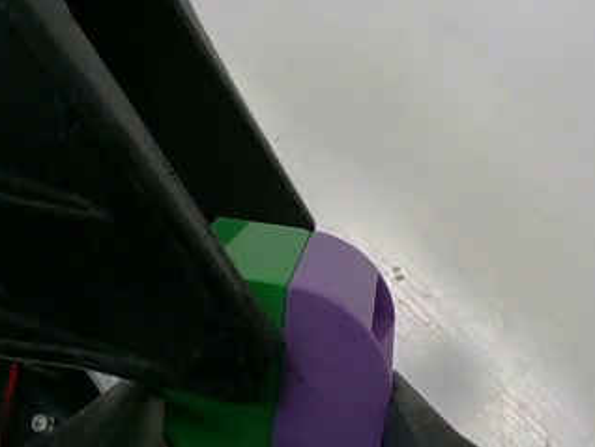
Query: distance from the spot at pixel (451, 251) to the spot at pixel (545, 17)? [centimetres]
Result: About 15.3 centimetres.
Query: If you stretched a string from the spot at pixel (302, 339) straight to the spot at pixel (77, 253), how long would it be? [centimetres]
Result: About 3.7 centimetres.
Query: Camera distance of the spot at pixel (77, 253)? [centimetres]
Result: About 10.9 centimetres.
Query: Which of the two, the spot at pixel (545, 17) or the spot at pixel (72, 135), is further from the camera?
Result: The spot at pixel (545, 17).
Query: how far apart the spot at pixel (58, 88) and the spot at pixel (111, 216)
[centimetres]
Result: About 1.9 centimetres.
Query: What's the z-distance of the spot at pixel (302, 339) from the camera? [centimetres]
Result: About 11.7 centimetres.
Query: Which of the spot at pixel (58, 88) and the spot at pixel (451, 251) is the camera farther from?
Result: The spot at pixel (451, 251).
